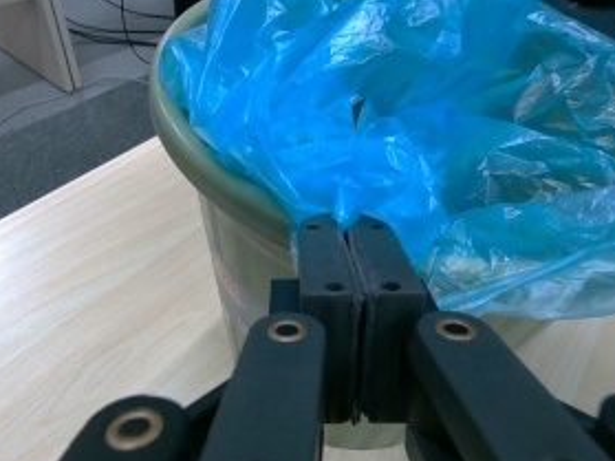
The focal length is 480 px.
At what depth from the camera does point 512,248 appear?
13.0 cm

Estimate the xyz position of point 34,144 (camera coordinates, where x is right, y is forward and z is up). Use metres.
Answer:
(-0.814, 1.406, 0.256)

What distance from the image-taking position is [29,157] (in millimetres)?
1364

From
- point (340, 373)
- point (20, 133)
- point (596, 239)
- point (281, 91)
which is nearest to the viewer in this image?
point (340, 373)

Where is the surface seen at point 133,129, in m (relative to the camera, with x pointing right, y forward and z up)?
(-0.551, 1.502, 0.321)

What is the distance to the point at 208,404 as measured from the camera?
6.6 cm

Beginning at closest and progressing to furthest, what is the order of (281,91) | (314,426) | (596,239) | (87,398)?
(314,426), (596,239), (281,91), (87,398)

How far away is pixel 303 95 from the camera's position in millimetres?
163

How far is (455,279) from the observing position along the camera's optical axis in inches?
4.58

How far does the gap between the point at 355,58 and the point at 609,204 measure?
0.095 m

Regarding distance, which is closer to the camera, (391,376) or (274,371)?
(274,371)

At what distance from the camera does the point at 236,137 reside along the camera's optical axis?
13.9 cm

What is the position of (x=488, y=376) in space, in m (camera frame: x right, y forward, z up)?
(0.023, 0.061, -0.019)

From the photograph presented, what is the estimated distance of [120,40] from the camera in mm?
1862

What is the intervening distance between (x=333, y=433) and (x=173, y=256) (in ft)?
0.582

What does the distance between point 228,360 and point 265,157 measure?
0.695ft

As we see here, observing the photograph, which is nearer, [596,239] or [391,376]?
[391,376]

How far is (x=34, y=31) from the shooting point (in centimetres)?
151.6

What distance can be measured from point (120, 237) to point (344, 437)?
22.5 cm

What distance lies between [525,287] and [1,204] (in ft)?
4.613

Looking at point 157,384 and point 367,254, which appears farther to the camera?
point 157,384

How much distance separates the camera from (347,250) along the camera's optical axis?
3.77 inches

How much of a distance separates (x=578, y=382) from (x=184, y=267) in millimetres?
291
